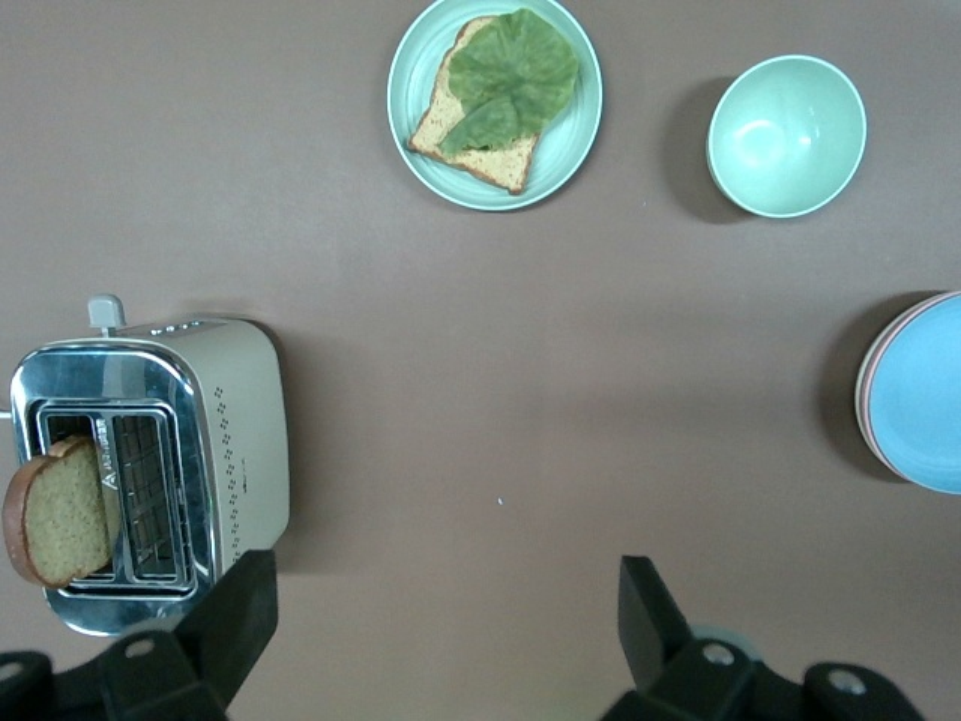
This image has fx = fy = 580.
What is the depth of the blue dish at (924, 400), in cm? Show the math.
Actual span ~ 16.8 cm
Opposite edges: (907, 310), (907, 479)
Span in the image = 479 - 310 = 169 px
Depth = focal length * actual span / span in the image = 580 * 16.8 / 169 = 57.7 cm
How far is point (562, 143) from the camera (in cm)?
55.1
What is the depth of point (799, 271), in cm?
57.4
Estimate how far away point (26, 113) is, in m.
0.571
